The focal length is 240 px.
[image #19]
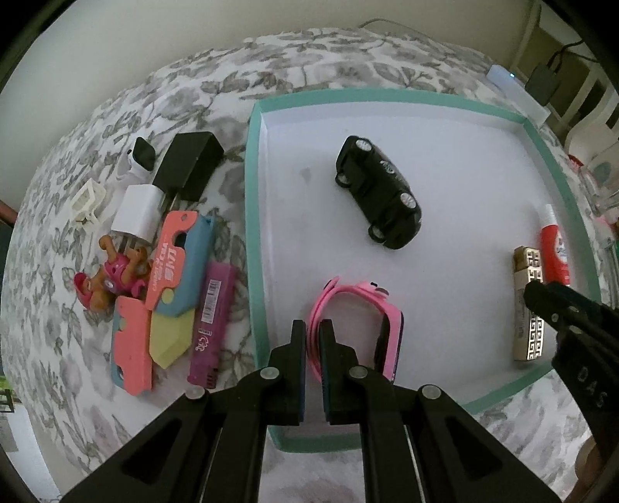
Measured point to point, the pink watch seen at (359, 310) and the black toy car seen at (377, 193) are seven centimetres apart.
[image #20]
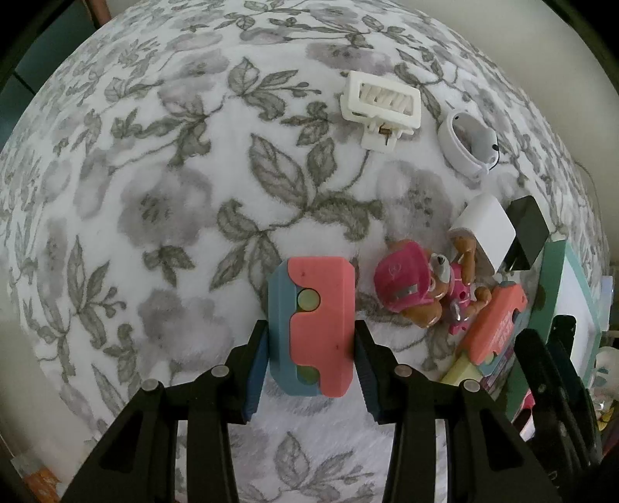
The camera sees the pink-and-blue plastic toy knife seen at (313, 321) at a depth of eleven centimetres.
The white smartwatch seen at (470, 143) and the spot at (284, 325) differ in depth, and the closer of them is the spot at (284, 325).
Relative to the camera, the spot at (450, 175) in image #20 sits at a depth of fifteen centimetres.
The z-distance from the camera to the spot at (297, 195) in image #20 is thirteen centimetres.
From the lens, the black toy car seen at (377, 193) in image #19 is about thirteen centimetres away.
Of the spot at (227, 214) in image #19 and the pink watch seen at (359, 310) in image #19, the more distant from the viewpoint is the spot at (227, 214) in image #19.
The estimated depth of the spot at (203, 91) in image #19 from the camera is twenty-one centimetres.
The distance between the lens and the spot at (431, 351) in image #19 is twelve centimetres.
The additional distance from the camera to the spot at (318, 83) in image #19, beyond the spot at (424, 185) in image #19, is four centimetres.
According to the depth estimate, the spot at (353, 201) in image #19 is fifteen centimetres from the camera.
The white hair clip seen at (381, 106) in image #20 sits twelve centimetres from the camera.
